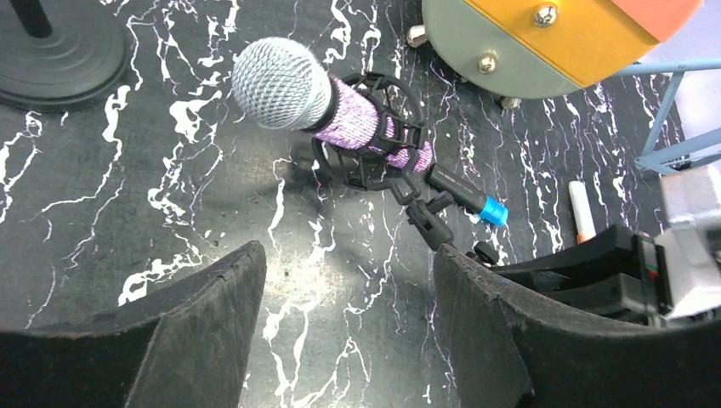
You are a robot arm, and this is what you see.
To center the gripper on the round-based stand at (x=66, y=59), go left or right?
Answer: Hmm, left.
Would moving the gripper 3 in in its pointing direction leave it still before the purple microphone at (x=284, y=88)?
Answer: yes
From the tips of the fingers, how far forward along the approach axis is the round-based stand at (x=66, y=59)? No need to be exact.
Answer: Something like 18 cm.
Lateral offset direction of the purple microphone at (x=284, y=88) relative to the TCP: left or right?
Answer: Should be left.
